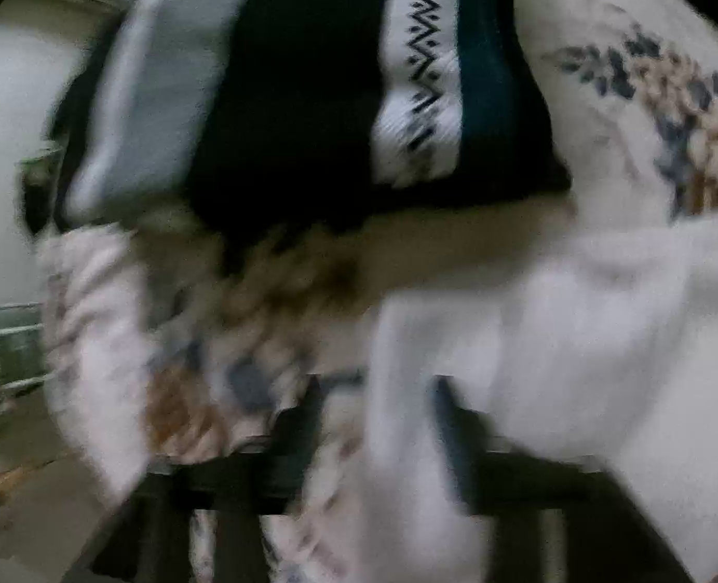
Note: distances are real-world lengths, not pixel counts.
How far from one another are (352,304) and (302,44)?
5.17 inches

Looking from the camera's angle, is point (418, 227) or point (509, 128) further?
point (418, 227)

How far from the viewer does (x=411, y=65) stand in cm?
8.9

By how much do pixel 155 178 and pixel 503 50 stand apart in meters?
0.158

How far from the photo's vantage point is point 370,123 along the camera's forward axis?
3.91 inches

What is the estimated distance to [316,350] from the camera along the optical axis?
181 millimetres

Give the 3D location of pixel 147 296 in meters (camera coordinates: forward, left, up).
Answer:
(0.248, 0.196, -0.004)

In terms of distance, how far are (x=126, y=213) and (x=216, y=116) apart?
7.5 centimetres

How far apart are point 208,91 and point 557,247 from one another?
0.179 meters

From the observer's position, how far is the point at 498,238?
14.1 cm

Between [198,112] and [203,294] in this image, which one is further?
[203,294]

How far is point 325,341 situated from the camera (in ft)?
0.587

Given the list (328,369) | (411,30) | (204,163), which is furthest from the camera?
(328,369)

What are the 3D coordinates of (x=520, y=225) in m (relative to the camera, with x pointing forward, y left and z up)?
(0.136, -0.076, 0.032)

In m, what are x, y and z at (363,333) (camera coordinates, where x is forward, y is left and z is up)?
(0.169, -0.002, -0.022)

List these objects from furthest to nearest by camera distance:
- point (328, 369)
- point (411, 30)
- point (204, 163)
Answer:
point (328, 369)
point (204, 163)
point (411, 30)

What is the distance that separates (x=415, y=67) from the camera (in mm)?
89

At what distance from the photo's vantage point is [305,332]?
0.604 ft

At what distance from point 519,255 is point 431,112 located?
0.266 feet

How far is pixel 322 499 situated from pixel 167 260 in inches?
8.51

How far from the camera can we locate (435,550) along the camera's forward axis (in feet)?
0.413

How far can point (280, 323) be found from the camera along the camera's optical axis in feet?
0.625

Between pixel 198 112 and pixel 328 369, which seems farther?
pixel 328 369
